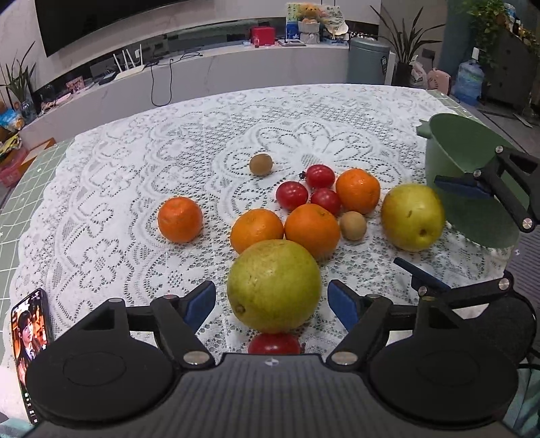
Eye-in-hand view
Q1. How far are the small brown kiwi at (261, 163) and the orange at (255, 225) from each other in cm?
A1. About 10.6 cm.

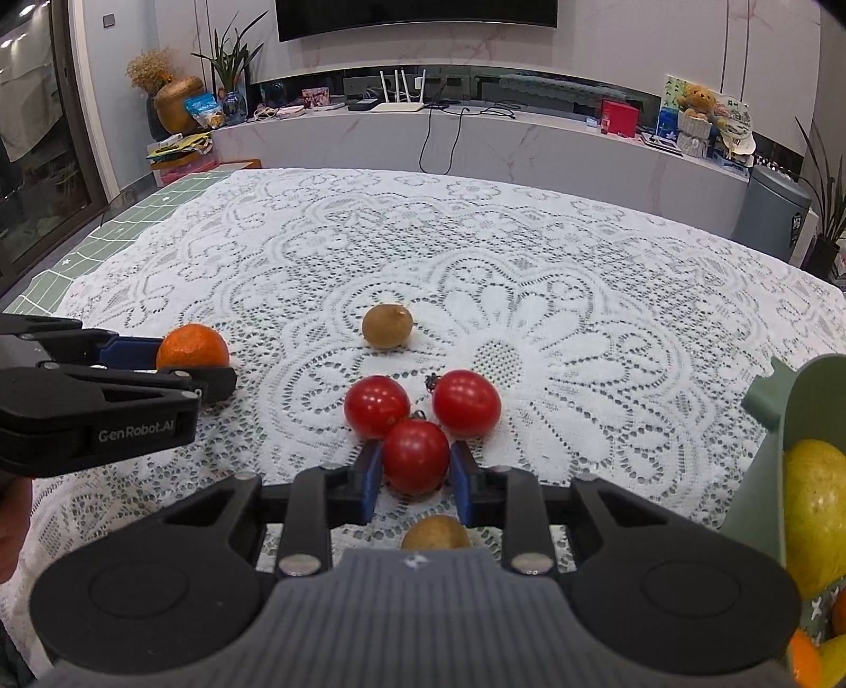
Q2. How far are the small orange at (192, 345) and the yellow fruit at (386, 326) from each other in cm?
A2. About 10.7 cm.

